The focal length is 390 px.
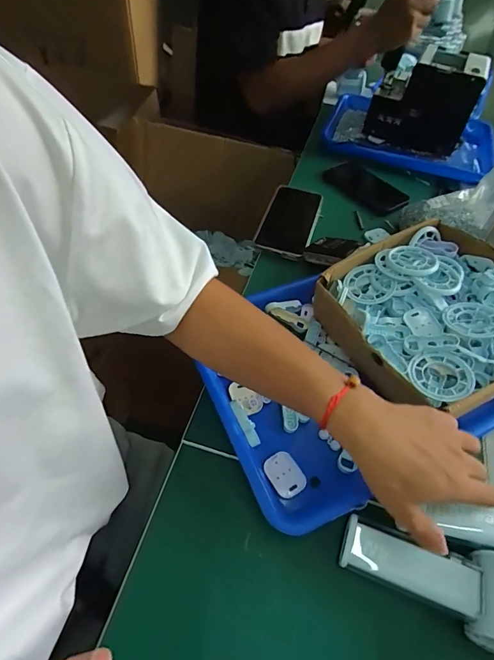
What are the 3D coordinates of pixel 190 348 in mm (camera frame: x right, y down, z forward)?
(-51, 16, 351)

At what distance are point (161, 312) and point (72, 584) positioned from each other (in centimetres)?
23.0

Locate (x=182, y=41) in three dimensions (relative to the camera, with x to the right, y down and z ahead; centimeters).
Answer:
(-19.1, -85.3, 113.3)

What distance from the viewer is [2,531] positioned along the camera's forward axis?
249mm

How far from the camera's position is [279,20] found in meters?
0.768

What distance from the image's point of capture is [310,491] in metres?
0.364

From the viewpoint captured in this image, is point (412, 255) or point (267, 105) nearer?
point (412, 255)

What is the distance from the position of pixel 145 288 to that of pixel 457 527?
0.309 m

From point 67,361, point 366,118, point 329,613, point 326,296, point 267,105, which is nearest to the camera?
point 67,361

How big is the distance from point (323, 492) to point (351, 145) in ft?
2.080

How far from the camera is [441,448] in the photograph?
0.945ft

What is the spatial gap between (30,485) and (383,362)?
1.002 feet

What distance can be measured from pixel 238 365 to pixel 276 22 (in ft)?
2.572

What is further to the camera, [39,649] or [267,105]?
[267,105]

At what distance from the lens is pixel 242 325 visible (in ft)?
1.056

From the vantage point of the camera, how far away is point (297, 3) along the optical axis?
0.796 m

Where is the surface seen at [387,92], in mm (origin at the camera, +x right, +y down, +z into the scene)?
(268, -453, 730)

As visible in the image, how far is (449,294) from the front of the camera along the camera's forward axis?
41.4 cm

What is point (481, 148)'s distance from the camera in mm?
717

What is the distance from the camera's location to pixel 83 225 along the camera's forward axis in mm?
227

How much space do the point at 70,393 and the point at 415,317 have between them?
337 mm

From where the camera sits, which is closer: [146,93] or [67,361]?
[67,361]

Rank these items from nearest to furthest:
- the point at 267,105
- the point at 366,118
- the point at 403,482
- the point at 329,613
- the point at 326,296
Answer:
1. the point at 403,482
2. the point at 329,613
3. the point at 326,296
4. the point at 366,118
5. the point at 267,105
